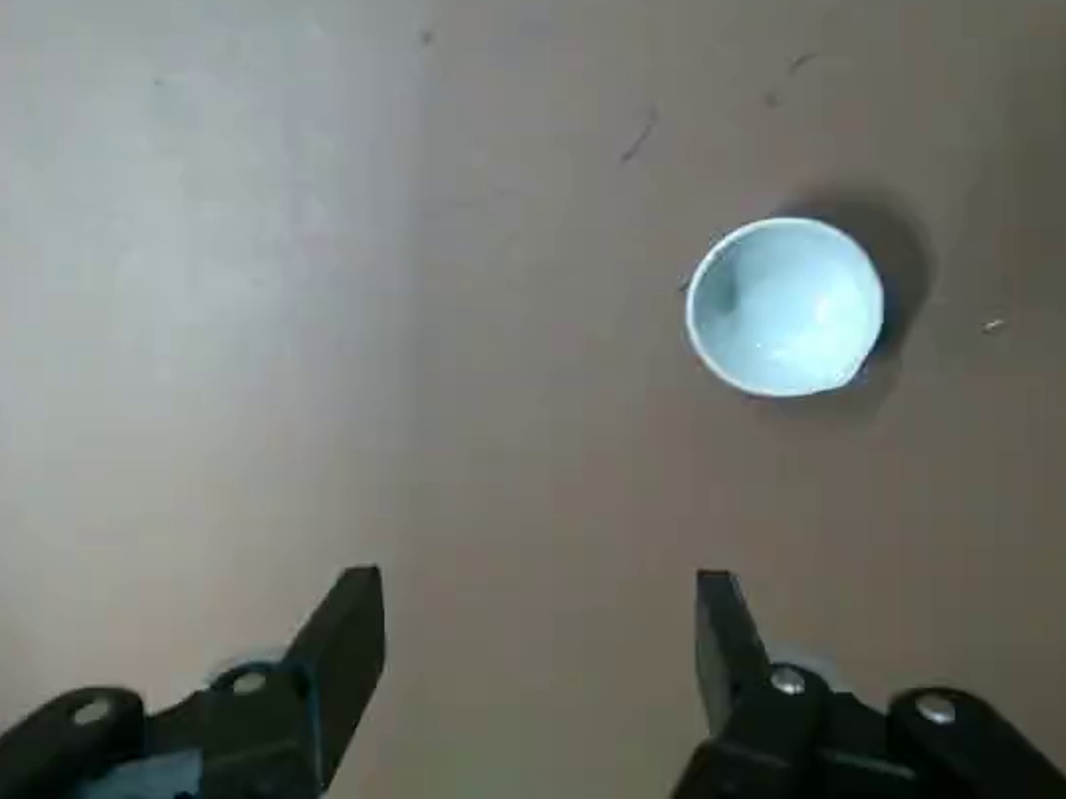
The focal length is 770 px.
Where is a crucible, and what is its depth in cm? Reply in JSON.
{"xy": [787, 310], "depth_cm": 28.2}
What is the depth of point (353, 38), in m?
0.283
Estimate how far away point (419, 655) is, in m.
0.397
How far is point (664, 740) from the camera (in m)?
0.387
